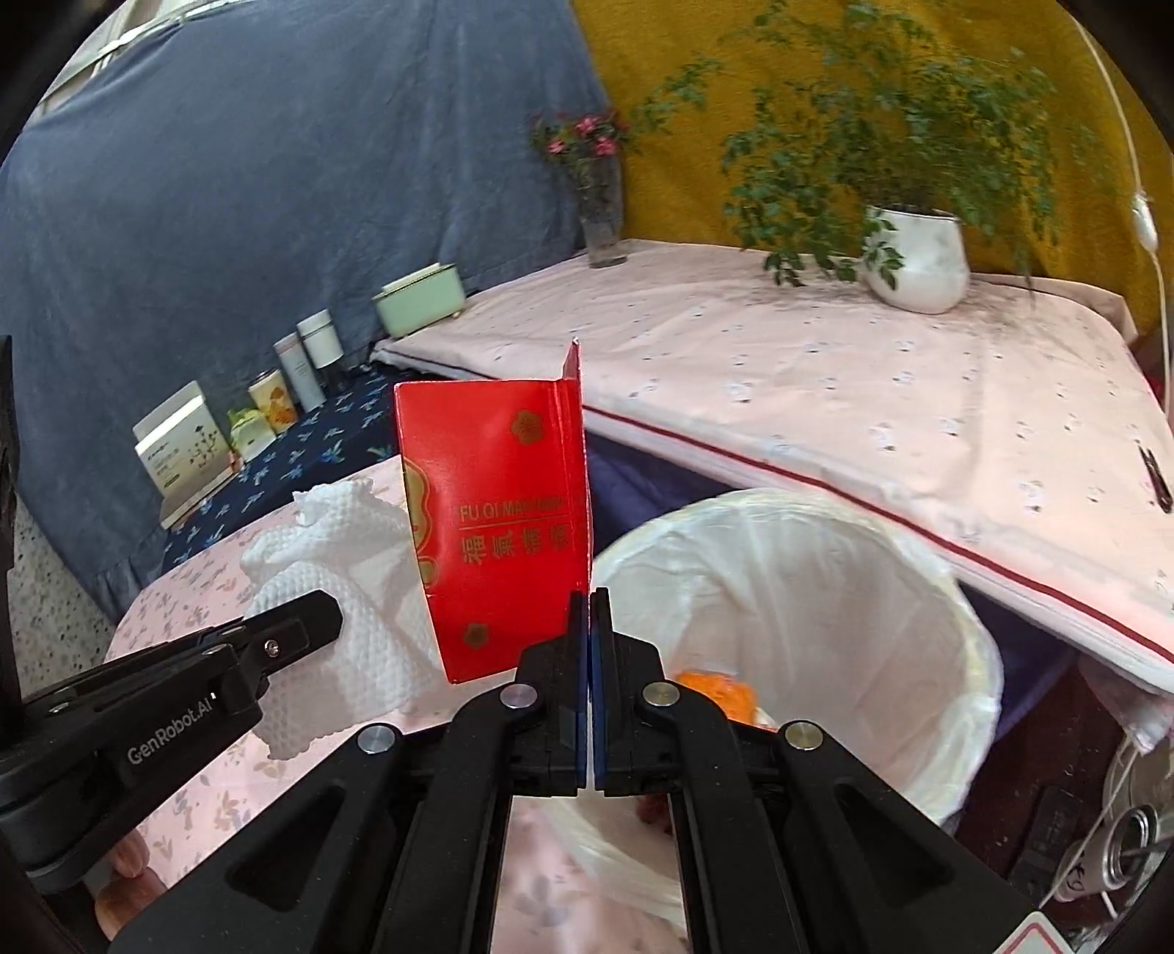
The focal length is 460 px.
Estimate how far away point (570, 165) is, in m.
0.862
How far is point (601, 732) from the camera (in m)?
0.073
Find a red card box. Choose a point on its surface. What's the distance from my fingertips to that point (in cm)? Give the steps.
Where the fingertips would meet: pixel (594, 619), depth ≈ 12.9 cm
Red card box: pixel (500, 529), depth ≈ 12.3 cm
Forward = object depth - fingertip depth = 12.3 - 12.9 = -0.6 cm
Right of the fingertips ≈ -2.6 cm
Down from the fingertips ≈ -2.7 cm
Total distance = √(forward² + right² + down²) = √((-0.6)² + (-2.6)² + (-2.7)²) = 3.8 cm
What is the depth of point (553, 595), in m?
0.129
